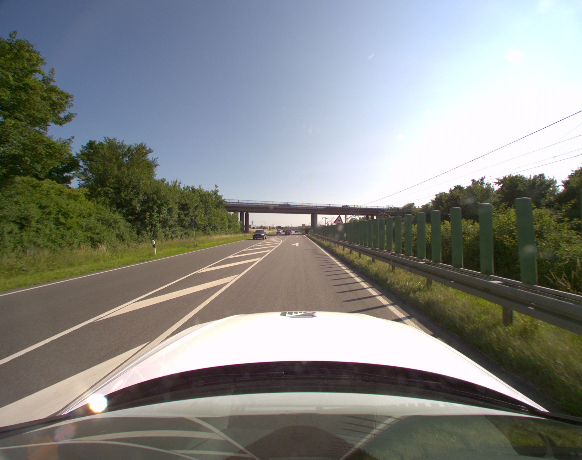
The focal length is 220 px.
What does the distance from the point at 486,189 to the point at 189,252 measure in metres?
51.5

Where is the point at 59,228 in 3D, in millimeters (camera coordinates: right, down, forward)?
(-12406, 15, 11480)

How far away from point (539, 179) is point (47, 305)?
170ft

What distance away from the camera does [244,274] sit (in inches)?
296

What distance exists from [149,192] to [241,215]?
46.1 m

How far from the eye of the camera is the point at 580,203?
2425 mm

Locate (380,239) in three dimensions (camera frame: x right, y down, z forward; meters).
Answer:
(3.28, 0.42, 8.39)

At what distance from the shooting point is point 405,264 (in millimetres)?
5855

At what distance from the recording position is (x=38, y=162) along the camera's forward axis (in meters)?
9.56

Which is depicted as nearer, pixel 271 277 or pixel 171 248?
pixel 271 277

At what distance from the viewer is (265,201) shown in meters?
59.8

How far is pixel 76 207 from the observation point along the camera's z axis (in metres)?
12.4

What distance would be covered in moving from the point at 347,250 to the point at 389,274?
7297 mm

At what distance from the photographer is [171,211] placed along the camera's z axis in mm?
20222

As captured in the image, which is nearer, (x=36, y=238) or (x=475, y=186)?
(x=36, y=238)

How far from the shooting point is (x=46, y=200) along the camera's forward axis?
38.9ft

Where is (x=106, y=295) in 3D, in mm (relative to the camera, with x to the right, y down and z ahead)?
(-4552, 1584, 5260)

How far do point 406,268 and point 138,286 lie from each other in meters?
7.33

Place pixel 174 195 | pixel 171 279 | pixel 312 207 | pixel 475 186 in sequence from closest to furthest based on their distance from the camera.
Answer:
pixel 171 279 → pixel 174 195 → pixel 475 186 → pixel 312 207

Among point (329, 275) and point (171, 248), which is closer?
point (329, 275)

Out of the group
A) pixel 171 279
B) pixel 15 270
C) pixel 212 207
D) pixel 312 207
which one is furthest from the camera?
pixel 312 207

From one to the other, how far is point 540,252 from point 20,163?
59.2 feet

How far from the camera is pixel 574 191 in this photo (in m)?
2.46
